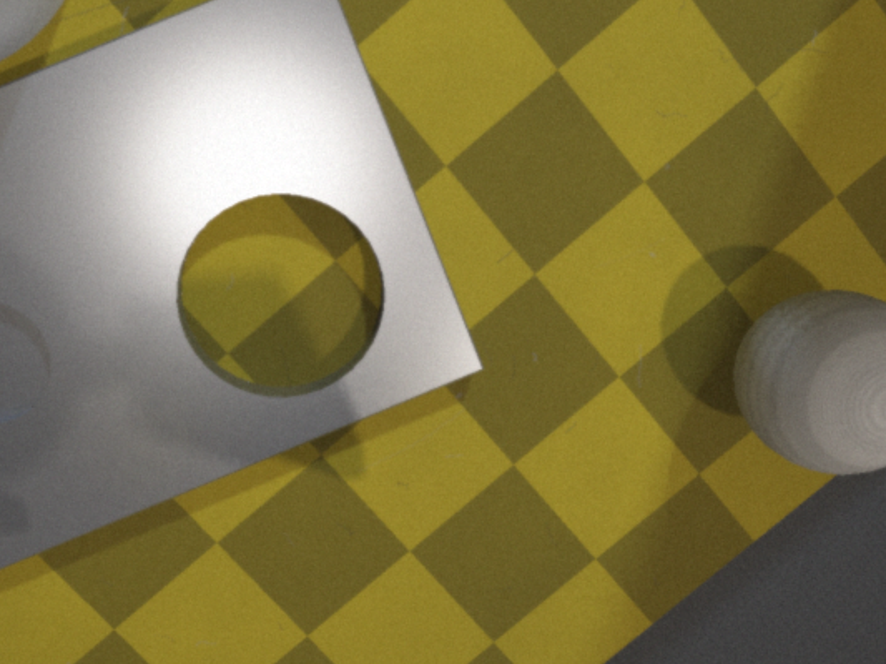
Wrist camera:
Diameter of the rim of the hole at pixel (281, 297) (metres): 0.045
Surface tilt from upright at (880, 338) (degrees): 49
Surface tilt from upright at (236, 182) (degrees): 90
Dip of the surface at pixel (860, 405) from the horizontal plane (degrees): 21
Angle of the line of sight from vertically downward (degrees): 16
